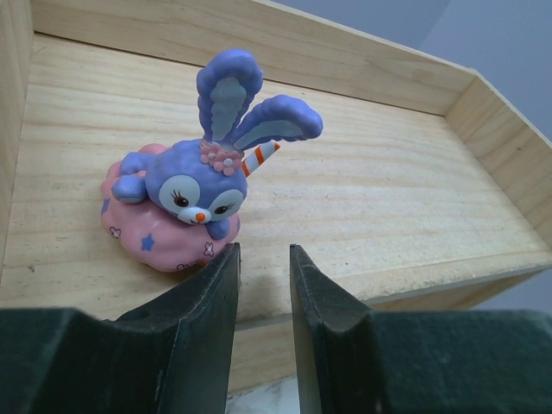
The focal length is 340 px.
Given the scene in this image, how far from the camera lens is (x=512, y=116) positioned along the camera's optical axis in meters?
0.311

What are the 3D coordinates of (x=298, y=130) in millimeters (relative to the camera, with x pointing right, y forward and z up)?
(6, 100, 24)

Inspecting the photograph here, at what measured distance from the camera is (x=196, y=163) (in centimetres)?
10.8

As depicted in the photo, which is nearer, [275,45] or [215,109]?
[215,109]

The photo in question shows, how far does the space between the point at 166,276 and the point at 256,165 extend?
5.9 centimetres

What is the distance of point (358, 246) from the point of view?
19.5 centimetres

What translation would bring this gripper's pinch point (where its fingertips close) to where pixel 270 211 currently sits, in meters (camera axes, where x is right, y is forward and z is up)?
(0.002, 0.034, 0.018)

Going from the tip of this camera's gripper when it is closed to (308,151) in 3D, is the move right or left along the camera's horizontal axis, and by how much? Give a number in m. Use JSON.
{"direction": "right", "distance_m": 0.027}

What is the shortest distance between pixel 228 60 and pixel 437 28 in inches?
27.15

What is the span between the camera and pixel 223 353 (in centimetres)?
10.6

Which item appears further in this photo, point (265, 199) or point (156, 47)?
point (156, 47)

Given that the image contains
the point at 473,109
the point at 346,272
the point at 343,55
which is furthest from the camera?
the point at 473,109

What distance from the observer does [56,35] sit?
198mm

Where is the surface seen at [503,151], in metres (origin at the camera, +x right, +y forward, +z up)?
(0.214, 0.318, 0.057)

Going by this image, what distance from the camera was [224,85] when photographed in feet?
0.298

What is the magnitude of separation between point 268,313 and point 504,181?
28.6 centimetres

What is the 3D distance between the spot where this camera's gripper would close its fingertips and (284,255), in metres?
0.022

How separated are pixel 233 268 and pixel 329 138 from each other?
156mm

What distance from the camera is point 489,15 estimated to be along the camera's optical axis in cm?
54.7

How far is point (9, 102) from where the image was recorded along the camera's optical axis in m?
0.134

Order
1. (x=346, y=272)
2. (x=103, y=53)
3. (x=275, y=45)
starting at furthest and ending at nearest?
1. (x=275, y=45)
2. (x=103, y=53)
3. (x=346, y=272)

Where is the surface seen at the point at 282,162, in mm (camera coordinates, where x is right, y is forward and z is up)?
(3, 213, 31)

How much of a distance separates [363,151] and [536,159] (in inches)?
6.54

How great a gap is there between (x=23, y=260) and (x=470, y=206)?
294 mm

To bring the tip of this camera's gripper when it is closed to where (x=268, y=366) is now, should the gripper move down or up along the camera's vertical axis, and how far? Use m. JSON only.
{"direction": "down", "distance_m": 0.143}

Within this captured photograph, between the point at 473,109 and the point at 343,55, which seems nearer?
the point at 343,55

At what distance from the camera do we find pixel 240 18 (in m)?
0.224
